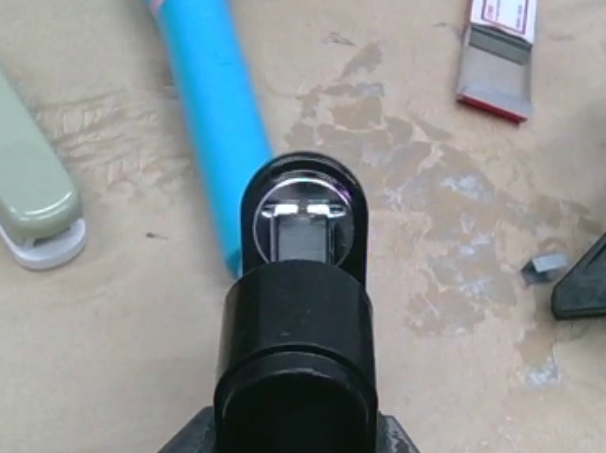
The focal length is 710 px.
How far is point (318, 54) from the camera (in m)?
0.366
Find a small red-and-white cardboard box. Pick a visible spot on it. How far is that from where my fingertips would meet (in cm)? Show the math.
Where the fingertips would meet: pixel (300, 425), depth ≈ 14.8 cm
Small red-and-white cardboard box: pixel (498, 35), depth ≈ 39.2 cm
Ahead = object depth − fingertip depth = 39.2 − 14.8 = 24.4 cm
Right of the fingertips ≈ 9.7 cm
Down from the fingertips ≈ -17.8 cm
Distance = √(ahead² + right² + down²) = √(24.4² + 9.7² + (-17.8)²) = 31.7 cm
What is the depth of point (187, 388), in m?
0.269
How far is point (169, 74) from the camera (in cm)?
33.8
